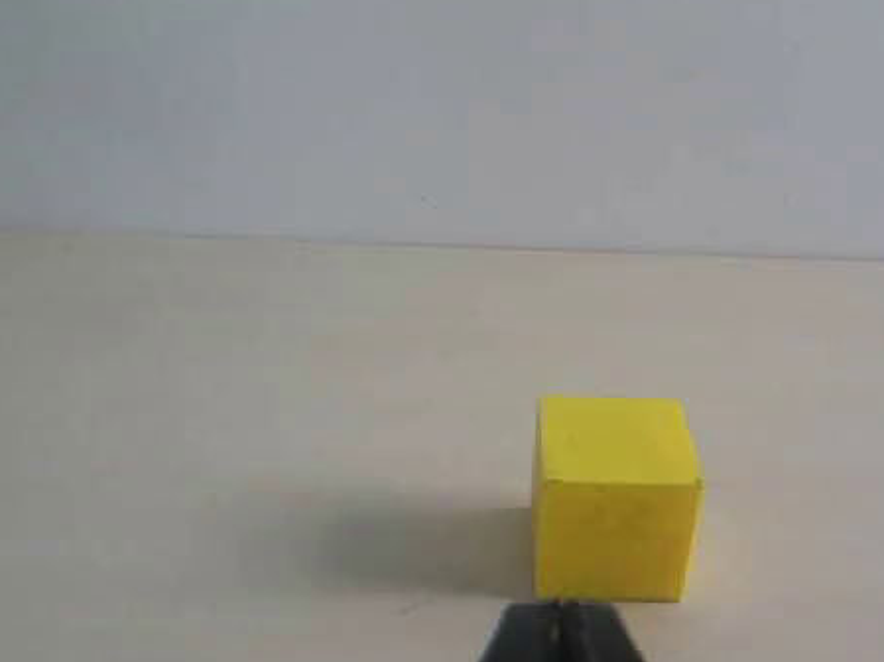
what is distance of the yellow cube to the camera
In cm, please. 35.6 cm.
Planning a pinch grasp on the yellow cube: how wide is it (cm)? 6.4 cm
